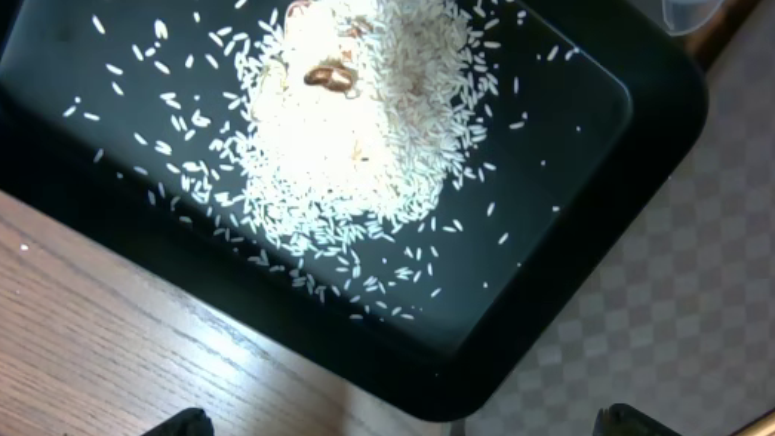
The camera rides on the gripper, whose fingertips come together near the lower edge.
remaining stroke from the fingertips to the black tray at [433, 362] - 13.4 cm
the black tray lateral side relative to the gripper - right
